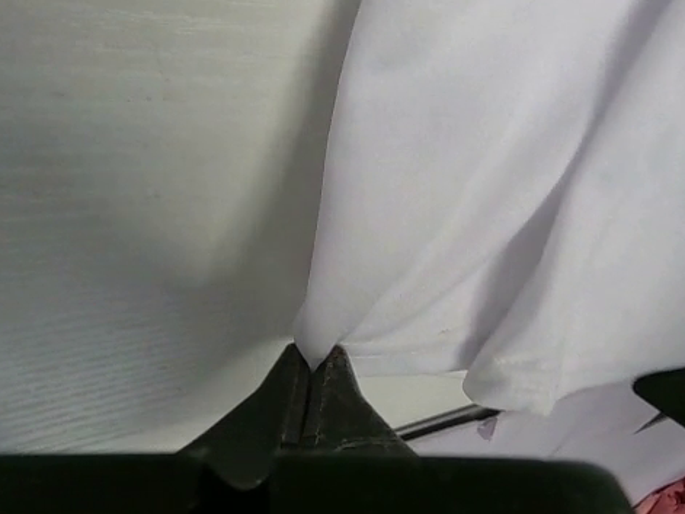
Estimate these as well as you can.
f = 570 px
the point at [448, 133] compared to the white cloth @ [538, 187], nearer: The point at [448, 133]
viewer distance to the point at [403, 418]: 242 mm
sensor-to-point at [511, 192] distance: 162 mm
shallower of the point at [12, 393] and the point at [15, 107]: The point at [15, 107]
